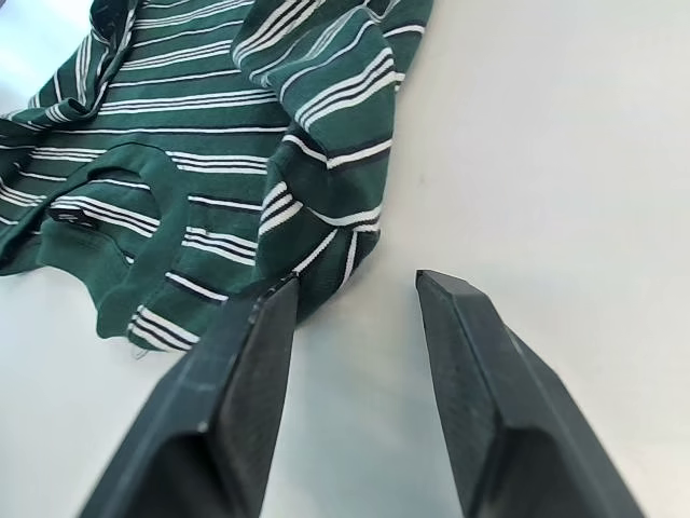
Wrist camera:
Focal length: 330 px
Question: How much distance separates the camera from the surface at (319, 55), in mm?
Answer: ~131 mm.

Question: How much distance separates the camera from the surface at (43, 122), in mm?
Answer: ~245 mm.

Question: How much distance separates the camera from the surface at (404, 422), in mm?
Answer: ~91 mm.

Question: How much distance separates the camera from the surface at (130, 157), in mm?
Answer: ~183 mm.

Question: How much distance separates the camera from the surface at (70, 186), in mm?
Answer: ~207 mm.

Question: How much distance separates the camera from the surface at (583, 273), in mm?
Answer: ~90 mm.

